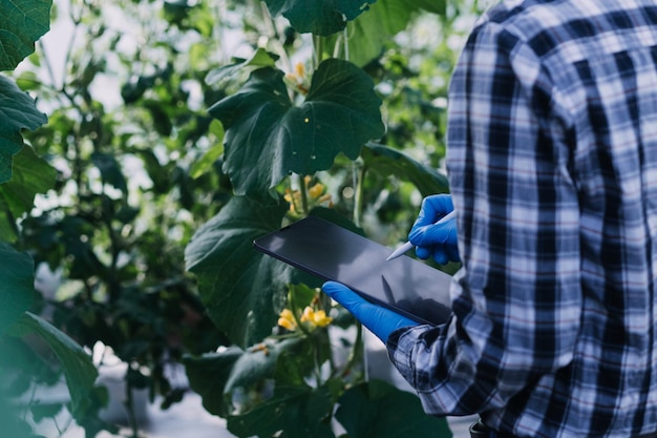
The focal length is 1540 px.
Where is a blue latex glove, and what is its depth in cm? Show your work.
Pixel: (367, 311)
Endpoints: (322, 286), (417, 325)
Span in pixels = √((417 − 322)² + (325 − 286)²) = 103 px
Actual span ≈ 12.7 cm
Distance from the camera = focal length × actual span ÷ span in pixels = 1540 × 12.7 ÷ 103 = 189.9 cm
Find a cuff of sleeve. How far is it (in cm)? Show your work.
Pixel: (403, 351)
Endpoints: (401, 328), (412, 387)
Span in pixels = √((412 − 401)² + (387 − 328)²) = 60 px
Actual span ≈ 6.9 cm
Distance from the camera = focal length × actual span ÷ span in pixels = 1540 × 6.9 ÷ 60 = 177.1 cm
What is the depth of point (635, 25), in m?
1.639
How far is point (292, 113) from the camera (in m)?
2.402
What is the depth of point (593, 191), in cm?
160.0
